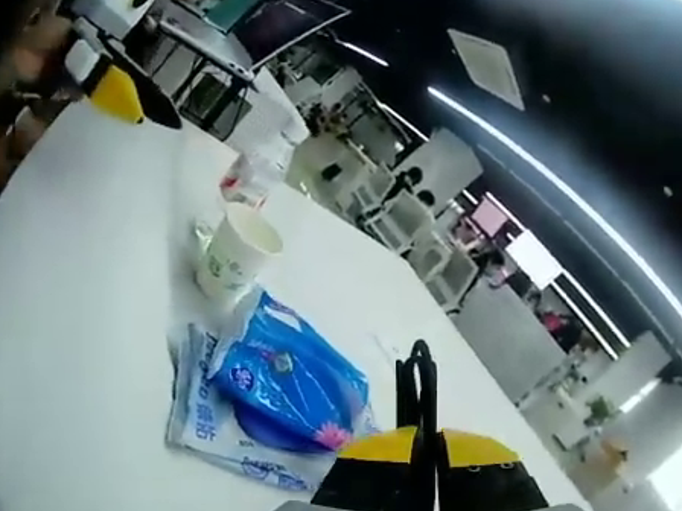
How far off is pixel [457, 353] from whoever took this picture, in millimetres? 721mm from the camera.
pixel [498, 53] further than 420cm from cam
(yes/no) no
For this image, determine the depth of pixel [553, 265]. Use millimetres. Estimated at 2869mm.
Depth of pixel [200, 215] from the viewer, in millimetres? Roughly 399mm from the viewpoint.
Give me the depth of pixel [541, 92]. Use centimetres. Roughly 256.6cm.
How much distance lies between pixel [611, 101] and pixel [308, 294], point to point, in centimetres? Around 291.7cm, point to point.
